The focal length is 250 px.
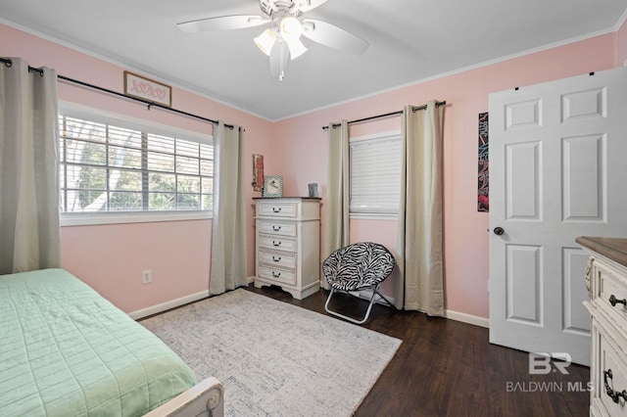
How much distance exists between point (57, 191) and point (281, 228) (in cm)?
201

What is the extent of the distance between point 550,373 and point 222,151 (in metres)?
3.48

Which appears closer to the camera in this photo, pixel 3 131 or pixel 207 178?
pixel 3 131

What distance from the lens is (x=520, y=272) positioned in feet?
6.29

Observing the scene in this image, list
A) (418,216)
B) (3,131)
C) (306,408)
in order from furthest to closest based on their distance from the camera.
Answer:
(418,216) → (3,131) → (306,408)

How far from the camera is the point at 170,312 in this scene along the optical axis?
101 inches

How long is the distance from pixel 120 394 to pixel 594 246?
1.56m

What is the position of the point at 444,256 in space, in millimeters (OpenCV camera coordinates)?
(1296, 480, 2504)

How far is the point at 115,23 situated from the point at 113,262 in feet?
6.29

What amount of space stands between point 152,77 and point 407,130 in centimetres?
262

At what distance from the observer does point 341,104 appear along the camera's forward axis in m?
3.18

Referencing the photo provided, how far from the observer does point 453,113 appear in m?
2.45

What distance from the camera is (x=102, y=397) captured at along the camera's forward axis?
0.66 meters

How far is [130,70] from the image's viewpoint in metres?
2.37

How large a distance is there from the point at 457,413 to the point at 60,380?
5.64ft

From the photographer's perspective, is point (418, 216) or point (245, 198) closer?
point (418, 216)

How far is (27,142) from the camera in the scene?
1.81 metres

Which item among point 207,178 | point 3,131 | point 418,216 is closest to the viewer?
point 3,131

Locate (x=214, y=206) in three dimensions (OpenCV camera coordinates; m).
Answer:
(-1.19, -0.03, 3.02)

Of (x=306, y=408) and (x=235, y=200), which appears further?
(x=235, y=200)

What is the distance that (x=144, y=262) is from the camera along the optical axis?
2492 mm

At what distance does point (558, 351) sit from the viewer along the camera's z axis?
5.88 feet

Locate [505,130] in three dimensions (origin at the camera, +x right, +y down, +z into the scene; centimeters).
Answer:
(149, -61, 197)
